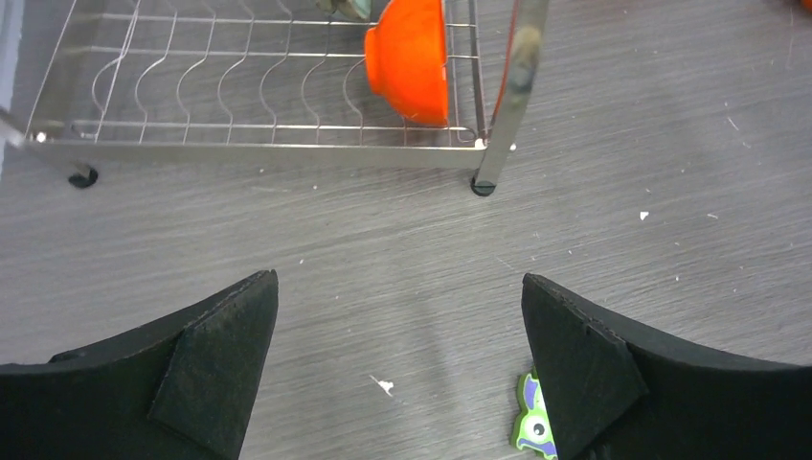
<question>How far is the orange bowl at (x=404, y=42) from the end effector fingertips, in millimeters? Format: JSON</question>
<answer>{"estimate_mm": 214}</answer>
